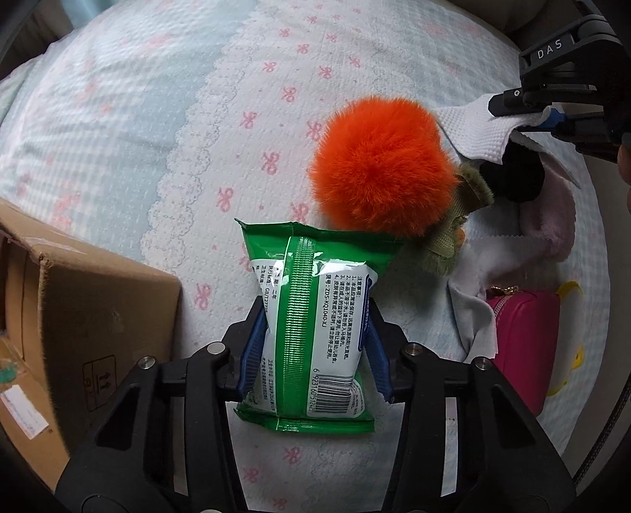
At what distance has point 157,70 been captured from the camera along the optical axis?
0.159 metres

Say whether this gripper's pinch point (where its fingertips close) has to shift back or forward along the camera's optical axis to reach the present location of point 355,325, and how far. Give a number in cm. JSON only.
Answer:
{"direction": "back", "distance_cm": 3.9}

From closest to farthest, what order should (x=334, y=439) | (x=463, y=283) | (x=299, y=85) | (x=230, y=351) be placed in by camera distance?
(x=230, y=351)
(x=334, y=439)
(x=463, y=283)
(x=299, y=85)

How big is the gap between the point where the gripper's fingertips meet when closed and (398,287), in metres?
0.049

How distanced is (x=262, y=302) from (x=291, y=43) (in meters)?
0.221

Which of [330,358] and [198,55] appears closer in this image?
[330,358]

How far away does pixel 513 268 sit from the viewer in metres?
0.130

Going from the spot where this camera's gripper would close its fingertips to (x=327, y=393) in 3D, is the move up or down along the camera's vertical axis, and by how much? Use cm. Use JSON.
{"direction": "down", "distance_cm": 3.1}

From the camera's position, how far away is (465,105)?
0.168m

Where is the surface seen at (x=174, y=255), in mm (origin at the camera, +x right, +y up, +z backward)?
(-89, -8, -133)

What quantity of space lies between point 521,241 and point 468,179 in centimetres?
8.1

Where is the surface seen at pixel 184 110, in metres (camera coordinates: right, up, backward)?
(-0.105, 0.103, -0.151)

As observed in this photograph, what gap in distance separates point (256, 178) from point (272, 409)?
0.423ft

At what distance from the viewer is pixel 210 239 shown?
0.136 m

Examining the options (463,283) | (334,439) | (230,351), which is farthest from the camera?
(463,283)

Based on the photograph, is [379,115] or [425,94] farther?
[425,94]

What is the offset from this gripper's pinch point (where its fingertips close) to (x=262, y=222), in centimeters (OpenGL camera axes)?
(-3.1, 4.6, -0.8)

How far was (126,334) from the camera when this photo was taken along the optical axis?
0.073 m

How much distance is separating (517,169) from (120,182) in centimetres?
28.8

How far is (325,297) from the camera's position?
0.307 ft

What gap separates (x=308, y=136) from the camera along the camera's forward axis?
0.152 m

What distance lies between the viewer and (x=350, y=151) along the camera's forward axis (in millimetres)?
91

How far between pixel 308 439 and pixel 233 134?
206 millimetres

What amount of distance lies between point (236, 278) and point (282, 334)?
0.175ft

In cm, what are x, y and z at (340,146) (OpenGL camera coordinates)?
(1.0, 3.9, -9.4)

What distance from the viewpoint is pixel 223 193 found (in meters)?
0.142

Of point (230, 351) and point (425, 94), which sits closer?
point (230, 351)
